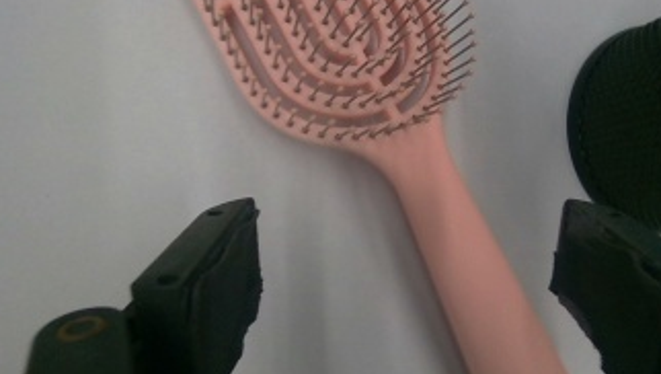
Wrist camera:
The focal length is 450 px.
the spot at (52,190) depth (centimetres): 13.5
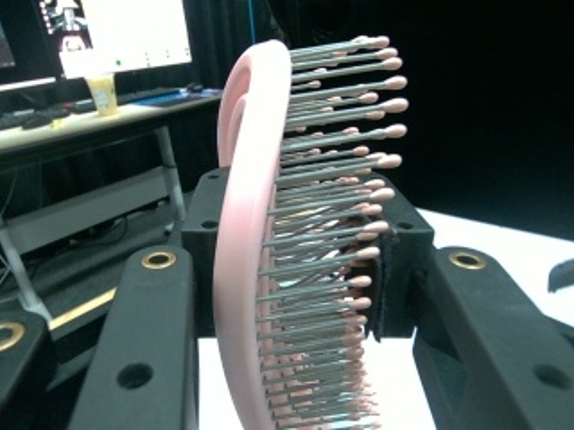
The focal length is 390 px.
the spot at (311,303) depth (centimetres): 9.4
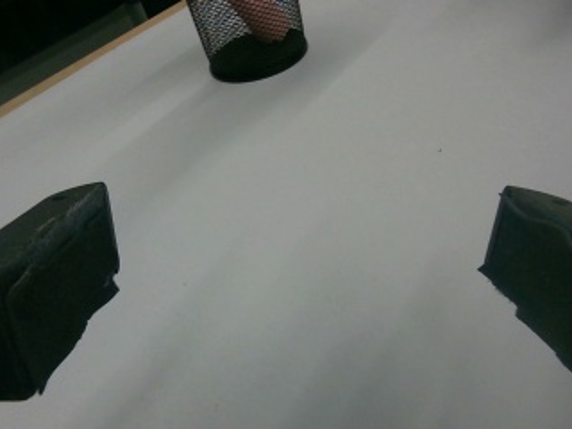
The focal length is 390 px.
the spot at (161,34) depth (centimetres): 43.1
